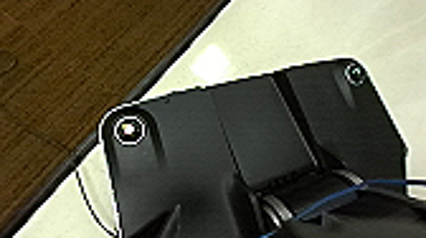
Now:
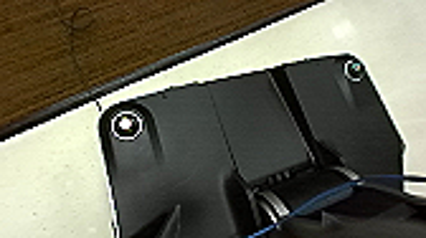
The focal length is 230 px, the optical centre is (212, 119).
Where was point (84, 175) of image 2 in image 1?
out of view
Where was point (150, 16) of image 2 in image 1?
[94, 57]
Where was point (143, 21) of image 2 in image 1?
[89, 66]
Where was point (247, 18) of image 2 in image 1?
[192, 19]
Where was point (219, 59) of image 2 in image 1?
[181, 73]
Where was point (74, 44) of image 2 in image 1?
[29, 120]
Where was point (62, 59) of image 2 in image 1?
[23, 142]
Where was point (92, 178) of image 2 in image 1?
out of view
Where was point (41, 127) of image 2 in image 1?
[35, 218]
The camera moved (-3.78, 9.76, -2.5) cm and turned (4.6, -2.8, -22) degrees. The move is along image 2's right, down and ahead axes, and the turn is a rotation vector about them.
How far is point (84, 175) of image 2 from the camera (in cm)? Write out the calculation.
Same point in image 1: out of view, so can't triangulate
Estimated depth ≈ 64.1 cm
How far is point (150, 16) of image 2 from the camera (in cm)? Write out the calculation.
Same point in image 1: (94, 57)
Lens distortion: small
Without the rotation = (94, 57) rotated by (-4.6, 2.8, 22) degrees = (137, 42)
Disparity in y = 42 - 16 = 26 px
Pixels from centre = 42 - 119 = -77 px
Depth = (focal length * move down - pixels from centre * move ahead) / disparity = (230 * 9.76 - (-77) * (-2.5)) / 26 = (2244.8 - 192.5) / 26 = 2052.3 / 26 = 78.9 cm
